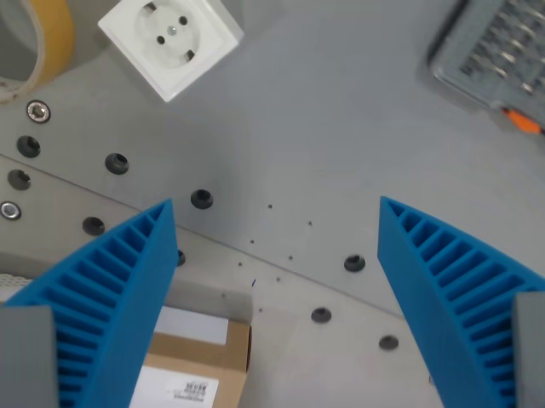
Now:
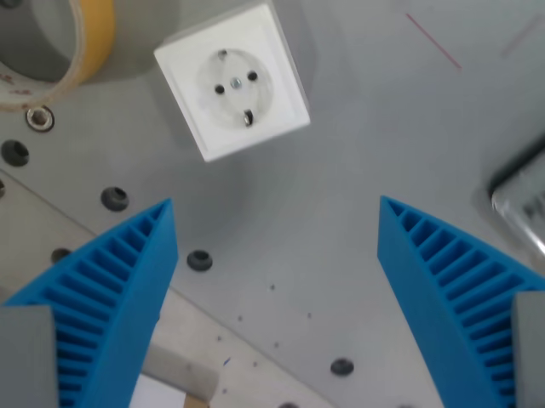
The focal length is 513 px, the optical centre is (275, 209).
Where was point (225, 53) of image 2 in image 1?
[154, 6]
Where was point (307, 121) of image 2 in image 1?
[236, 42]
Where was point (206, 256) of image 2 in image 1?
[208, 195]
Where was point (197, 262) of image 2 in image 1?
[202, 202]
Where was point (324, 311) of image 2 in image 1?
[321, 216]
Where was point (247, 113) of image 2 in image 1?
[188, 52]
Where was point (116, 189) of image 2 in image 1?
[117, 157]
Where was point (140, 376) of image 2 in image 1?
[186, 312]
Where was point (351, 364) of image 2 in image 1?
[362, 259]
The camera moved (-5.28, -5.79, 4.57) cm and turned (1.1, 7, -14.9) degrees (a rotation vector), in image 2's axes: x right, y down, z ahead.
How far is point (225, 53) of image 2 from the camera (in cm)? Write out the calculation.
Same point in image 1: (154, 6)
Lens distortion: small
With the camera's turn undone = (154, 6) rotated by (-1.1, -7, 14.9) degrees = (145, -22)
Shift in x = 145 - 225 = -80 px
Pixels from centre = 145 - 275 = -130 px
Depth = (focal length · move right - pixels from centre · move ahead) / shift = (513 · (-5.28) - (-130) · 4.57) / (-80) = (-2708.64 - (-594.1)) / (-80) = -2114.54 / (-80) = 26.4 cm
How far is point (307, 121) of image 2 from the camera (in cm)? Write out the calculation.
Same point in image 1: (236, 42)
Lens distortion: small
With the camera's turn undone = (236, 42) rotated by (-1.1, -7, 14.9) degrees = (217, 38)
Shift in x = 217 - 307 = -90 px
Pixels from centre = 217 - 275 = -58 px
Depth = (focal length · move right - pixels from centre · move ahead) / shift = (513 · (-5.28) - (-58) · 4.57) / (-90) = (-2708.64 - (-265.06)) / (-90) = -2443.58 / (-90) = 27.2 cm
